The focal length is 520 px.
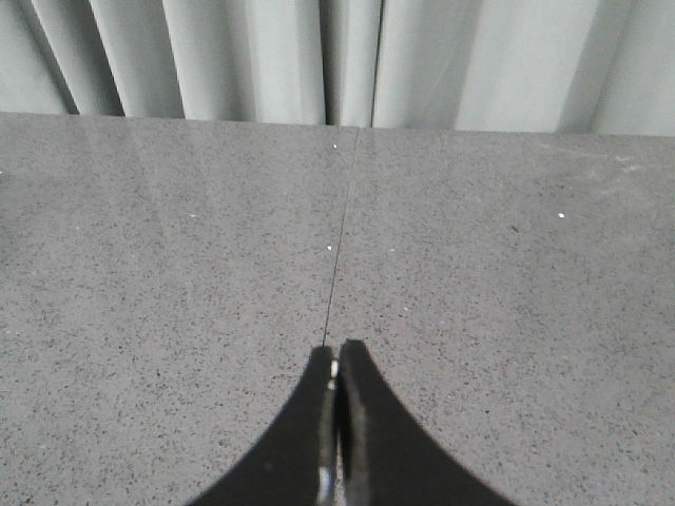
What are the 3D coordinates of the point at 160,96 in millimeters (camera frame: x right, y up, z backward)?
(-236, 197, -713)

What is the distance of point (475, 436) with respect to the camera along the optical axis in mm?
349

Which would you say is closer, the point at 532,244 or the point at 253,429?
the point at 253,429

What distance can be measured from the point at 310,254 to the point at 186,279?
0.114 meters

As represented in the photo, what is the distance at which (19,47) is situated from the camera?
0.654m

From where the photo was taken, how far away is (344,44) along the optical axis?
24.06 inches

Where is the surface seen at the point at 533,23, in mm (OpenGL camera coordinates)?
(223, 243, -586)

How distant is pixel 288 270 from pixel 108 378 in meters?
0.169

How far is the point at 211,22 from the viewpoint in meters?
0.621

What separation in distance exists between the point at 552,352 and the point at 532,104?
360mm

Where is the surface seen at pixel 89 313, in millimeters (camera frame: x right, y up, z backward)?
(-205, -61, -438)

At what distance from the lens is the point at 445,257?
48.0cm

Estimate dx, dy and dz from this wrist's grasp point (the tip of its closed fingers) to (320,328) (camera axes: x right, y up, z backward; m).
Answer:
(-0.014, -0.039, -0.304)

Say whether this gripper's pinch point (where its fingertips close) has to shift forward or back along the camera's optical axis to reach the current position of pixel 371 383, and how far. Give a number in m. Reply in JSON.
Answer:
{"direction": "back", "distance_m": 0.024}

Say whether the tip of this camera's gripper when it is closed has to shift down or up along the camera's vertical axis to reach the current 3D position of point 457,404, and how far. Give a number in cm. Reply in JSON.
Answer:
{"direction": "down", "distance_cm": 8.3}

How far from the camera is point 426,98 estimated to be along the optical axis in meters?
0.662

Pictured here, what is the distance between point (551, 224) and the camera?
1.684ft

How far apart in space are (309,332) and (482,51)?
421 millimetres

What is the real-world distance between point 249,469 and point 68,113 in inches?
30.18

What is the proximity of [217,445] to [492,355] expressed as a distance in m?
0.210

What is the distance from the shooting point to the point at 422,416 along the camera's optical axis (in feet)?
1.182

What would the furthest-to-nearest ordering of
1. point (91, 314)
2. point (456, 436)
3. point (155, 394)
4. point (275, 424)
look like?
point (91, 314)
point (155, 394)
point (456, 436)
point (275, 424)

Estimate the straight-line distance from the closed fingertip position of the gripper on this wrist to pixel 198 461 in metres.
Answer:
0.265

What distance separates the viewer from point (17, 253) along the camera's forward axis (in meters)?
0.496

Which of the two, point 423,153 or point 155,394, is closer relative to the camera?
point 155,394

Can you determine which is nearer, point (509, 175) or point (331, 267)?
point (331, 267)

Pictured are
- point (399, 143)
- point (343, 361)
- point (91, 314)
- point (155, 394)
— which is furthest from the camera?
point (399, 143)
